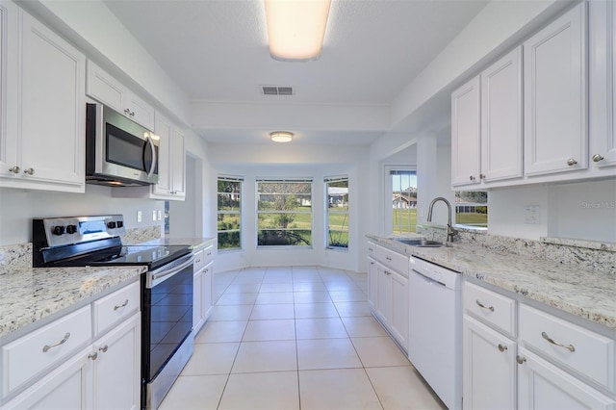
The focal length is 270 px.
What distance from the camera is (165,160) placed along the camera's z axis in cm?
281

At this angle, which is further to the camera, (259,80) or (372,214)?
(372,214)

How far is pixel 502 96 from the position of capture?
1745mm

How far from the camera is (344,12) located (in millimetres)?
1959

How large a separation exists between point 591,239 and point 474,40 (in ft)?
4.95

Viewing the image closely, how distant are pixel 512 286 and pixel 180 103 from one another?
11.5ft

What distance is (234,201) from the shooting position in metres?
5.55

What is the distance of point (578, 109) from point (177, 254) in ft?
8.32

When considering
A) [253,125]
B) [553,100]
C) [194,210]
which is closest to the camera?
[553,100]

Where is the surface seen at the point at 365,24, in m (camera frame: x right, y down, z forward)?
(0.44, -1.39, 2.08)

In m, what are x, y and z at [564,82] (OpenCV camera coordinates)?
(1.29, -0.62, 1.37)

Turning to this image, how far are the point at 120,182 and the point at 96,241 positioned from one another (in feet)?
1.57

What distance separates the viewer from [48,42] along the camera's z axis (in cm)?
142

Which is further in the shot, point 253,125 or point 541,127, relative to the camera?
point 253,125

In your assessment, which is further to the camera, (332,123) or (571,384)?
(332,123)

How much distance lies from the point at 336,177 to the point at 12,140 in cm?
471

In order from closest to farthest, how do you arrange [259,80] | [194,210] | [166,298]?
[166,298]
[259,80]
[194,210]

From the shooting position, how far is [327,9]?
5.85 ft

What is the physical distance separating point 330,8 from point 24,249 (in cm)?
243

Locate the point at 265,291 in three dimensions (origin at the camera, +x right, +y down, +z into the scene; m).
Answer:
(-0.64, 1.28, 4.04)

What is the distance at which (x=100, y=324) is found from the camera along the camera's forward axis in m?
1.27

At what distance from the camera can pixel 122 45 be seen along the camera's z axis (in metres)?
2.07

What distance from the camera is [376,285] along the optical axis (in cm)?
288
